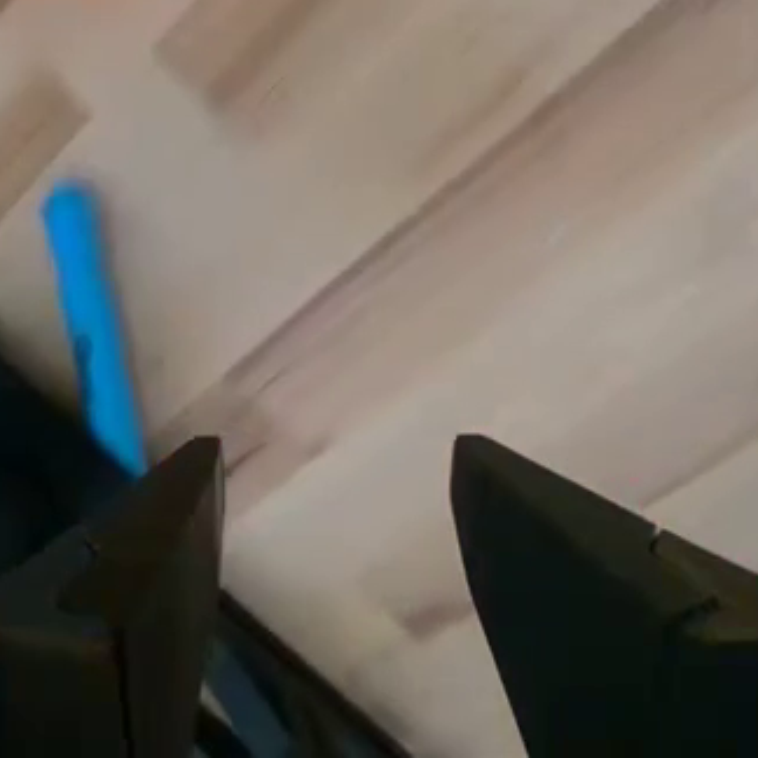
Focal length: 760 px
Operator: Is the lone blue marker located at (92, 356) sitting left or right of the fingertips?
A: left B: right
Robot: A: left
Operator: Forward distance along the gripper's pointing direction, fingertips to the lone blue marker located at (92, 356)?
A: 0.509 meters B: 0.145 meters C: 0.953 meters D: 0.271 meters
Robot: B: 0.145 meters
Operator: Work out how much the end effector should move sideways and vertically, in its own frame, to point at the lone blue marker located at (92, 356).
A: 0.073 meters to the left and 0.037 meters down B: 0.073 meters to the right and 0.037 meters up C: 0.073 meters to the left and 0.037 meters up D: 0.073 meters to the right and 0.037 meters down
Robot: A: 0.073 meters to the left and 0.037 meters down
